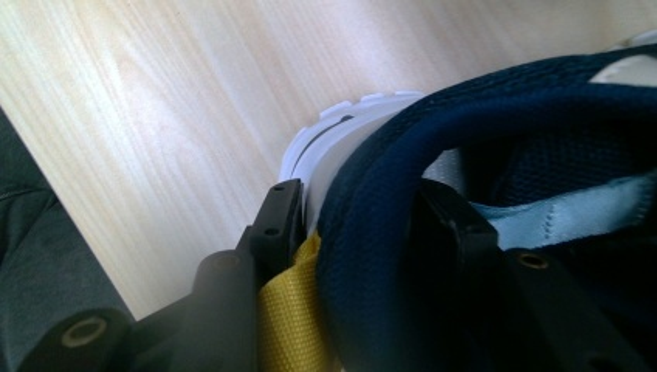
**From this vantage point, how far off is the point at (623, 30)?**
129 mm

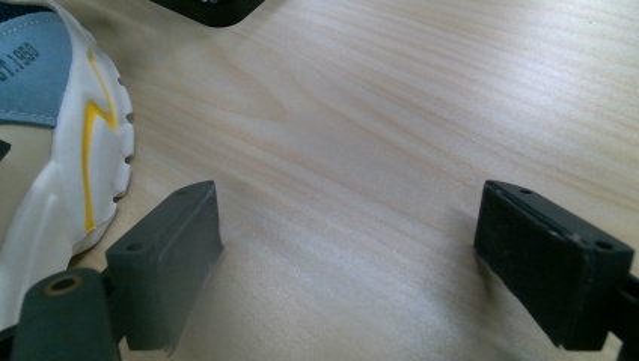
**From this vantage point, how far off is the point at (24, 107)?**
80 mm

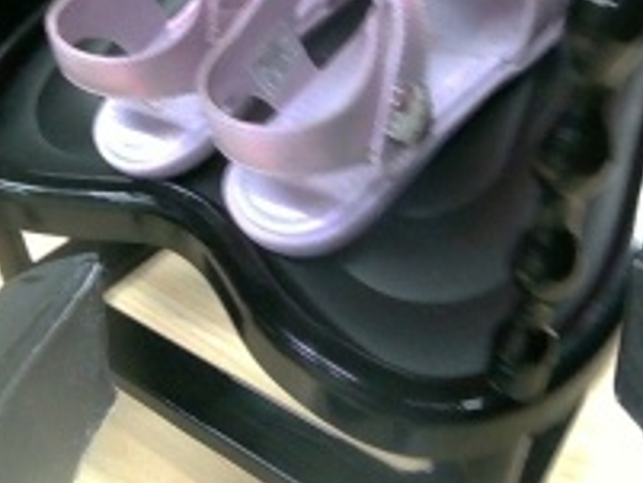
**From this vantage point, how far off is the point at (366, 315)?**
204 mm

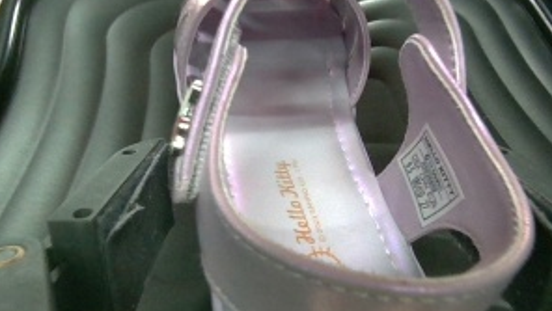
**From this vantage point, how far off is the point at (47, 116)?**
159 mm

